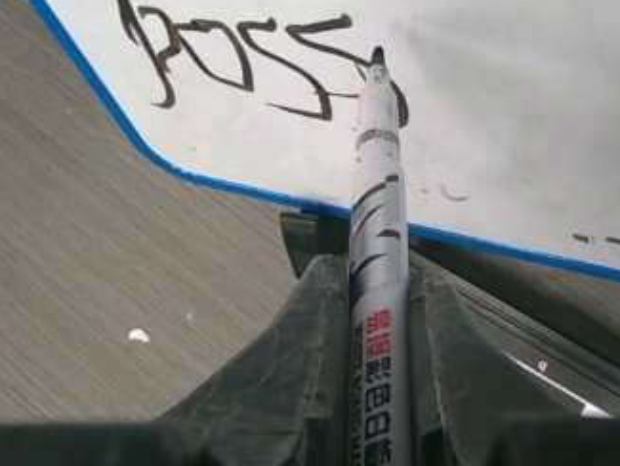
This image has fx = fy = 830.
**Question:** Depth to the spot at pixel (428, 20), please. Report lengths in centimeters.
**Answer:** 17.7 centimetres

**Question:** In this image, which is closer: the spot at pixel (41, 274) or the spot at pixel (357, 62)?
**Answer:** the spot at pixel (357, 62)

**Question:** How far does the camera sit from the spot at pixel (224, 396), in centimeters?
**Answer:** 8.9 centimetres

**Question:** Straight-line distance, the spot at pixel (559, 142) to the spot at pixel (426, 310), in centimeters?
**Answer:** 9.4 centimetres

